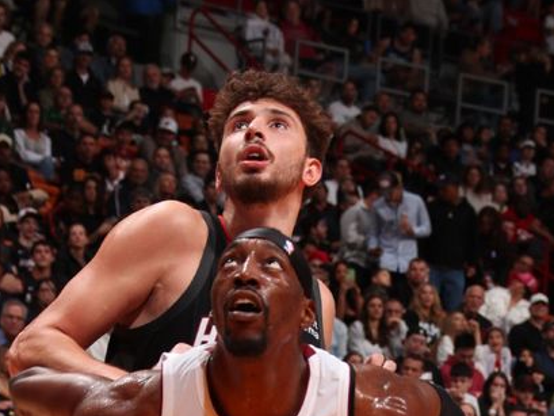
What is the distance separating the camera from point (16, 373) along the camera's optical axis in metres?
3.99

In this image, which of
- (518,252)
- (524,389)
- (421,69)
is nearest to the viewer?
(524,389)

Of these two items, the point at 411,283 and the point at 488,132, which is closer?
the point at 411,283

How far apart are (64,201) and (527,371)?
413 cm

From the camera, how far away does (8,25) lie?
57.2 feet

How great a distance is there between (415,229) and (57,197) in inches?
129

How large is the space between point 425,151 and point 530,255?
1.78 meters

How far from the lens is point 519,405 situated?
14.2 meters

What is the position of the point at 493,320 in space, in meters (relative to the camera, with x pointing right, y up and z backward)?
(1.94, -1.01, -16.38)

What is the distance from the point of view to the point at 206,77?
65.0 ft

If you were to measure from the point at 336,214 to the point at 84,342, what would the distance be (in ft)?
40.3

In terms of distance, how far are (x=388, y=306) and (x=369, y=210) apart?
1.95 m

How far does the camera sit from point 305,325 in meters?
3.74

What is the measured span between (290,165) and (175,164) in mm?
11246

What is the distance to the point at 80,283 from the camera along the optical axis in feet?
13.9

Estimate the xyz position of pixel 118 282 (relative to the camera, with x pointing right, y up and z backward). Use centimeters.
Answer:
(-36, -17, -425)

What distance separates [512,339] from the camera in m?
15.9

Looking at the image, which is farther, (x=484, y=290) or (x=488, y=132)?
(x=488, y=132)

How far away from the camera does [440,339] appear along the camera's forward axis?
15.2 metres

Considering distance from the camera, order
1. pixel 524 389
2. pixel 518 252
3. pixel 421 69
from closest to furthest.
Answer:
pixel 524 389
pixel 518 252
pixel 421 69

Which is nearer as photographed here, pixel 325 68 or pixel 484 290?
pixel 484 290

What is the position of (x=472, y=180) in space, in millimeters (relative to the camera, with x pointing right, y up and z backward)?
(1919, 267, -18028)

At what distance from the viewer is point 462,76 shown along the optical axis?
69.2 feet
